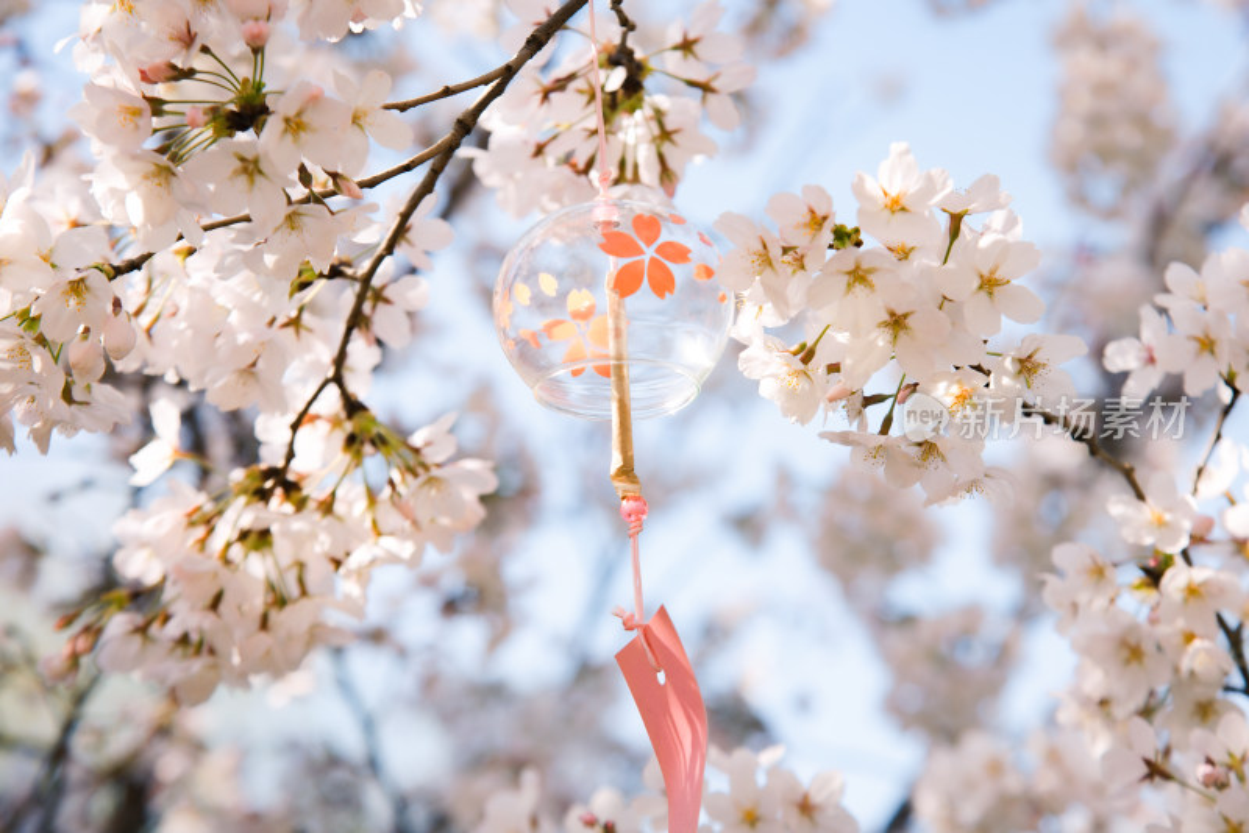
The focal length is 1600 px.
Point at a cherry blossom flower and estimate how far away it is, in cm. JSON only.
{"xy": [900, 198], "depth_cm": 49.6}
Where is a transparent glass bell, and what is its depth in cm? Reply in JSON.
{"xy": [644, 306], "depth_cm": 53.3}
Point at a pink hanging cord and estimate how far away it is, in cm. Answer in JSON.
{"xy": [637, 616], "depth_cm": 52.7}
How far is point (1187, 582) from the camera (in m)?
0.665
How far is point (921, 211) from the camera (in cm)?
49.5
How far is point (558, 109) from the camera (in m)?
0.657
